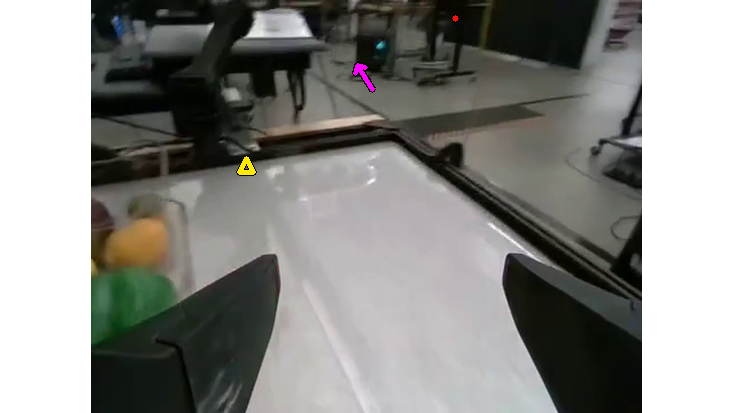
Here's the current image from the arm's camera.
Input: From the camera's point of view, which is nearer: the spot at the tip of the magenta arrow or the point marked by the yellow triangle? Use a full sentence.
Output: Measured from the camera, the closer of the spot at the tip of the magenta arrow and the point marked by the yellow triangle is the point marked by the yellow triangle.
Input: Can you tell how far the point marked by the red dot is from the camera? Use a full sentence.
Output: The camera is separated from the point marked by the red dot by 486.7 cm.
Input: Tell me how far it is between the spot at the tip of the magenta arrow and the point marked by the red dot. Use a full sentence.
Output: From the spot at the tip of the magenta arrow to the point marked by the red dot it is 141.9 cm.
